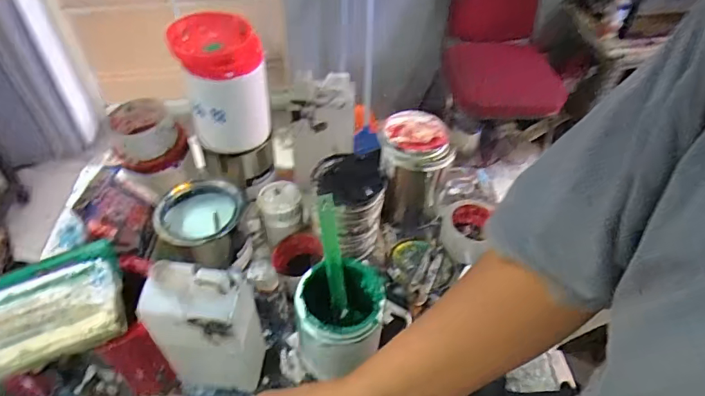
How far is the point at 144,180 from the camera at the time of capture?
67.0 centimetres

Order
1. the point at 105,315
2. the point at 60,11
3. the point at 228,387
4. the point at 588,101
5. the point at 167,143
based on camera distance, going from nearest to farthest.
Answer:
1. the point at 105,315
2. the point at 228,387
3. the point at 167,143
4. the point at 60,11
5. the point at 588,101

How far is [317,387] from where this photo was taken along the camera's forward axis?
344mm

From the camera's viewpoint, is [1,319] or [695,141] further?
[1,319]

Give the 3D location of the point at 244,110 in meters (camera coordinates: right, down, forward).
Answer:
(-0.141, -0.115, 0.623)

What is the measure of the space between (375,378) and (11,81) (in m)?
2.03

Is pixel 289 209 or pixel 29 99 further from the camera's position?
pixel 29 99

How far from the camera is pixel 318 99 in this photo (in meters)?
0.68

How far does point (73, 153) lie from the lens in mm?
2162

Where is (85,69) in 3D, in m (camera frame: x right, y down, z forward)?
(-1.178, -0.567, 2.098)

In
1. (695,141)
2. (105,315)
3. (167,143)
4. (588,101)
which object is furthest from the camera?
(588,101)

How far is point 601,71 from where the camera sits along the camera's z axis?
189.3 centimetres

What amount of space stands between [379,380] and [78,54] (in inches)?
86.61

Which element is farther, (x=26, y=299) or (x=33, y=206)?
(x=33, y=206)

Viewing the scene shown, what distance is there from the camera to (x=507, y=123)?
2149mm

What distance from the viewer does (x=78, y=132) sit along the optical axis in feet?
7.04

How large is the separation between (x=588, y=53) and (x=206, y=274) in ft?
6.87

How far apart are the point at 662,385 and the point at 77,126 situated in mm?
2382

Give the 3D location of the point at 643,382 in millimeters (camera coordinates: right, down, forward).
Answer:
(165, 104, 269)

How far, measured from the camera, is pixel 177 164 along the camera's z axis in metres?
0.67

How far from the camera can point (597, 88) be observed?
6.776ft

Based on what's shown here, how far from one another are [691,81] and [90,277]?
0.54m

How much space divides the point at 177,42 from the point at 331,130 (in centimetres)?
24.9
